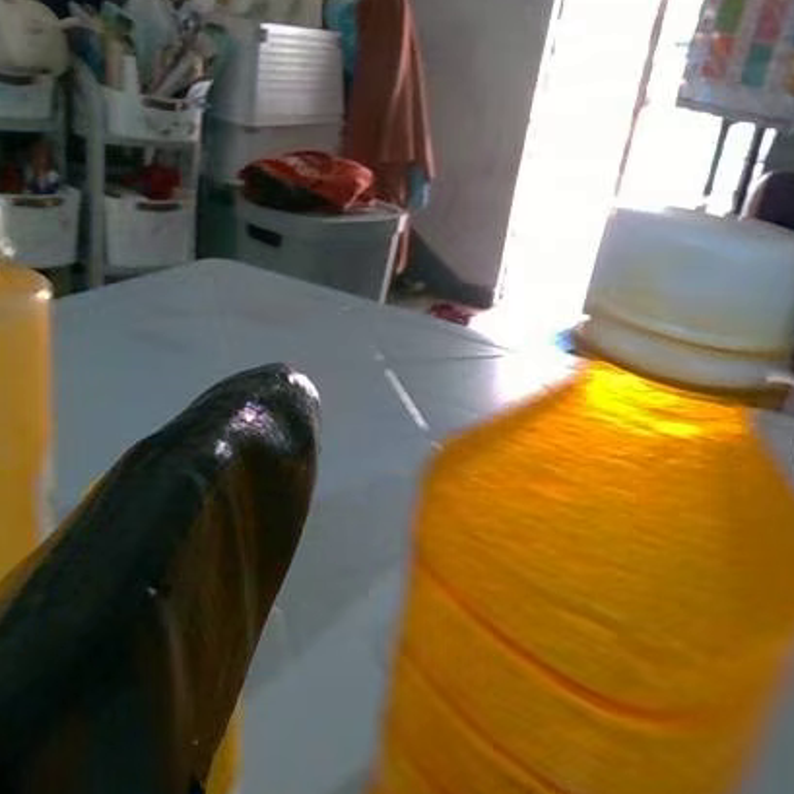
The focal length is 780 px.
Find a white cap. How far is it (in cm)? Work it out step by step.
Location: (701, 299)
Endpoints: (680, 383), (721, 220)
Span in the image = sqrt((721 - 680)**2 + (383 - 220)**2) = 168 px
Physical span ~ 2.0 cm
Depth = focal length * physical span / span in the image = 780 * 2.0 / 168 = 9.3 cm
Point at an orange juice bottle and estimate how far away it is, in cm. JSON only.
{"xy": [620, 562], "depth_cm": 9.5}
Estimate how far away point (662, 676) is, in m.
0.097
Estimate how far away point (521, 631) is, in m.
0.101
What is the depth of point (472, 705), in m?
0.109
